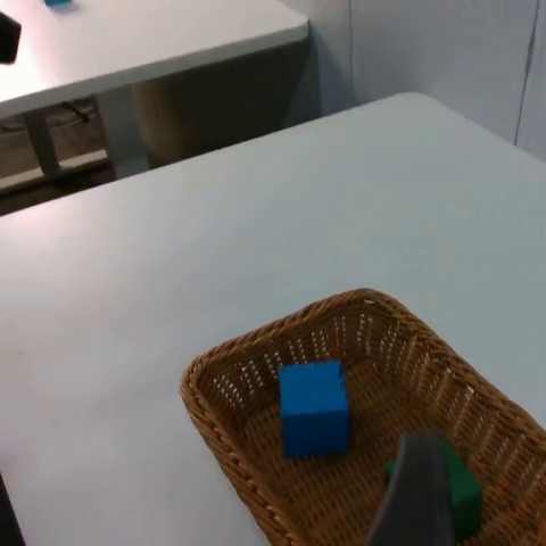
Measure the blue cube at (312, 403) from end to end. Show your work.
Physical size ≈ 6.9 cm
Edge pixels: (309, 364), (318, 454)
Size in the image = √((318 - 309)² + (454 - 364)²) = 90 px
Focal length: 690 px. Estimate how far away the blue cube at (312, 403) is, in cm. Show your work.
Distance = focal length · physical size / size in the image = 690 · 6.9 / 90 = 52.9 cm
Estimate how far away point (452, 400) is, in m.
0.537
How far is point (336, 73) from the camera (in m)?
1.208
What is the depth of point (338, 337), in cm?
59.7
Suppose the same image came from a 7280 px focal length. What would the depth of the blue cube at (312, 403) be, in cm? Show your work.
Distance = focal length · physical size / size in the image = 7280 · 6.9 / 90 = 558.1 cm
